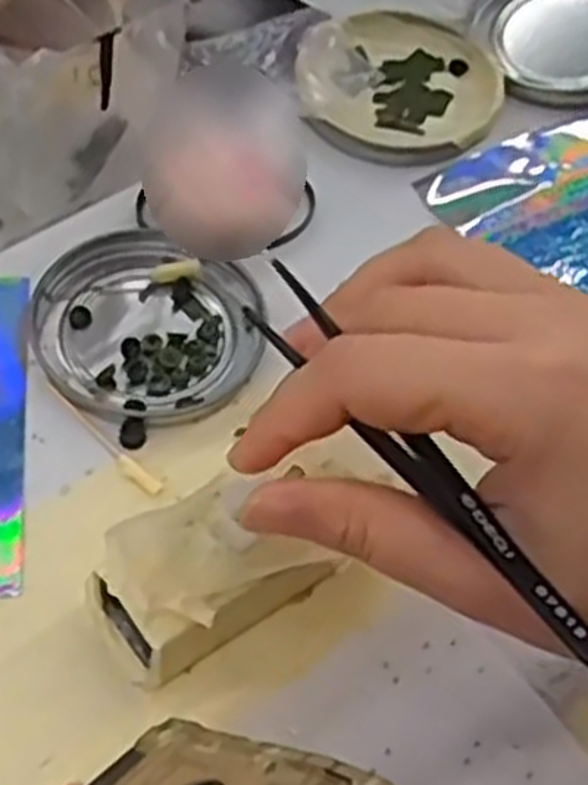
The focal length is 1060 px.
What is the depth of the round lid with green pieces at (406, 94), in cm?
42.8
